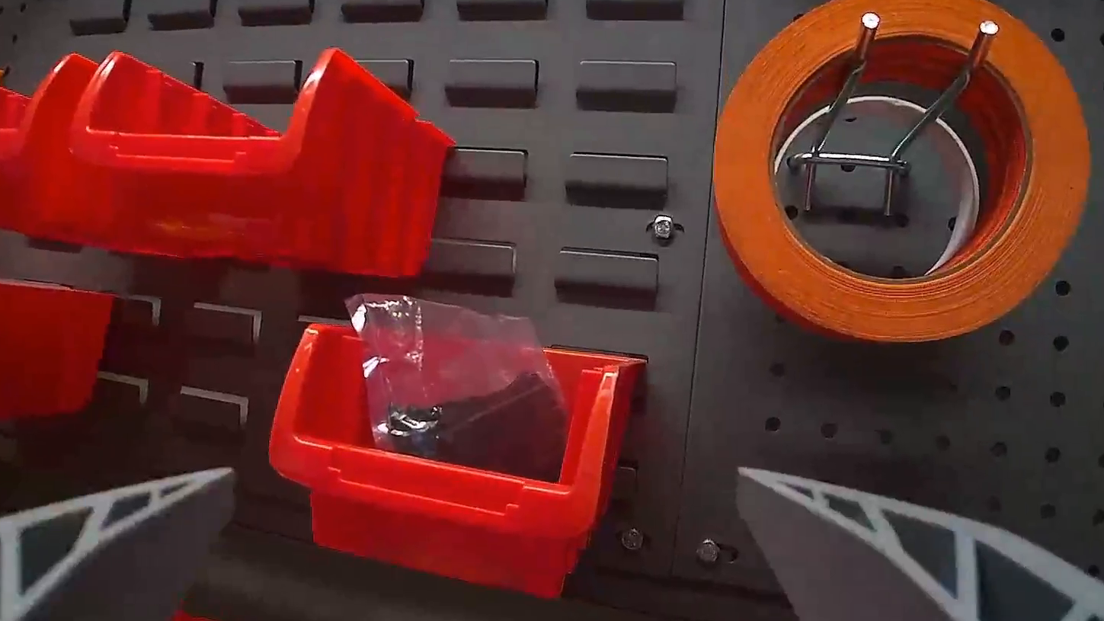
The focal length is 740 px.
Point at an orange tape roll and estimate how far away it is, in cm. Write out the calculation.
Pixel: (1025, 111)
Opposite edges: (714, 163), (1089, 163)
Apparent size = 1089 - 714 = 375 px
Actual size: about 11.7 cm
Depth = focal length * actual size / apparent size = 740 * 11.7 / 375 = 23.1 cm
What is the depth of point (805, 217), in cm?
34.9
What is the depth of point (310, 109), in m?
0.246
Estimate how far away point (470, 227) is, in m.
0.394
